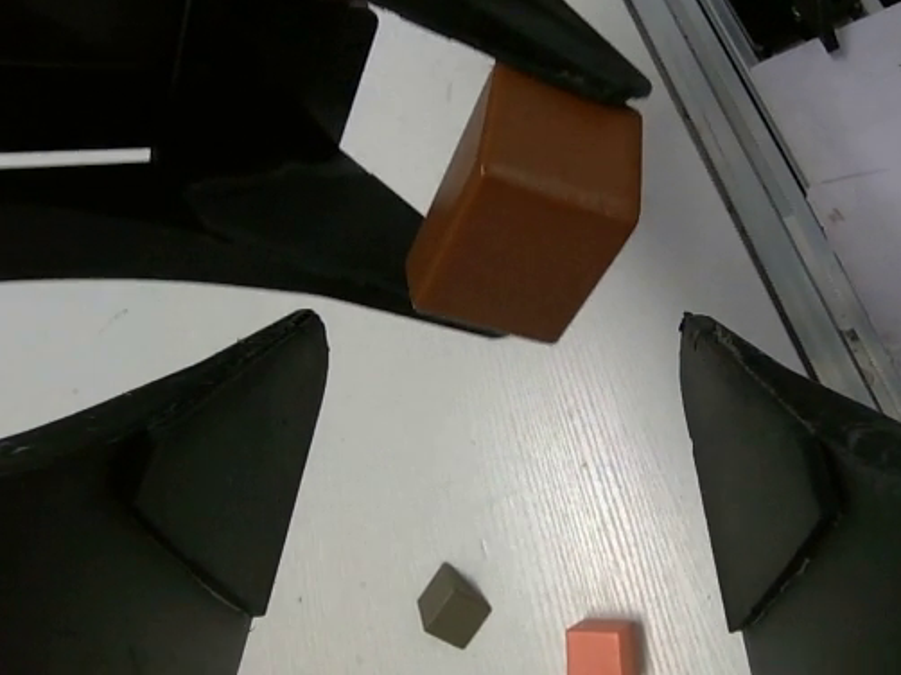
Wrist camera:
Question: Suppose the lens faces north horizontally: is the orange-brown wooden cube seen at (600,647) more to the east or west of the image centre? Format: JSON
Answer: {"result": "east"}

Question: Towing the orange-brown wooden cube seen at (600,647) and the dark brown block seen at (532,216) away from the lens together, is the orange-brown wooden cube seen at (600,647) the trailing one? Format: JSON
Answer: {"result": "no"}

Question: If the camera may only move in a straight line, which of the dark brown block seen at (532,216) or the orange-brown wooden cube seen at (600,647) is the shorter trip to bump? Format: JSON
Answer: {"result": "the dark brown block"}

